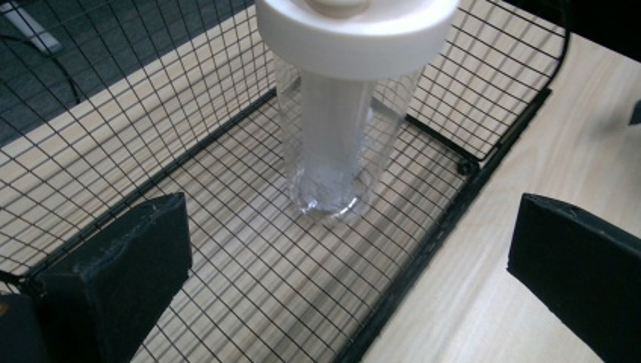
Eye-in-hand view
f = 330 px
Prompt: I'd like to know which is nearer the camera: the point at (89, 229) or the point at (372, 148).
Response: Out of the point at (89, 229) and the point at (372, 148), closest to the camera is the point at (372, 148).

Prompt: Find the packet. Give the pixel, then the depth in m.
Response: I can't answer that: there isn't a packet in the photo.

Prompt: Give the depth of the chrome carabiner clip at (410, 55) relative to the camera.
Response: There isn't a chrome carabiner clip in this view.

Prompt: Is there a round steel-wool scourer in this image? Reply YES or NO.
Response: NO

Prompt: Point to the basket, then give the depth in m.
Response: (467, 162), 0.299 m

